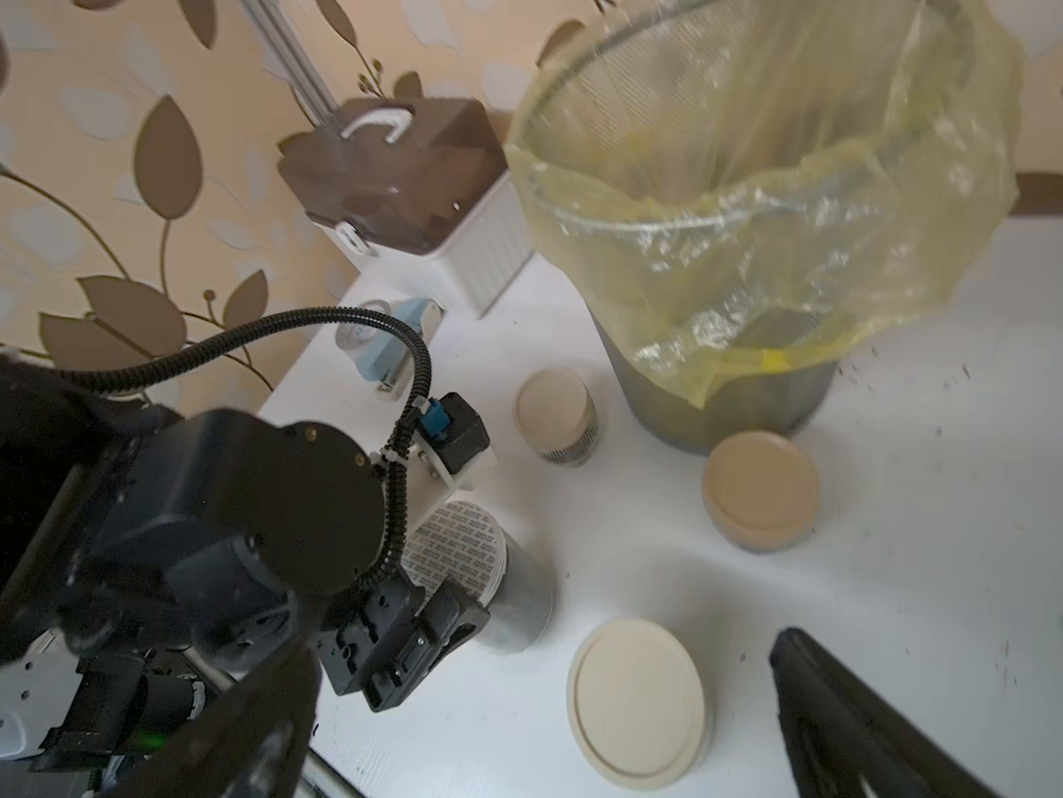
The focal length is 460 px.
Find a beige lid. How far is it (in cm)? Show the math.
Pixel: (551, 409)
Edge pixels: (551, 369), (551, 452)
Apparent size = 452 - 369 = 83 px
Physical size ≈ 8.6 cm
Distance from the camera = focal length × physical size / apparent size = 460 × 8.6 / 83 = 47.7 cm
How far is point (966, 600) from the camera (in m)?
0.33
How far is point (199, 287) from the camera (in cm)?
73.4
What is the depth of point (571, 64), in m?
0.39
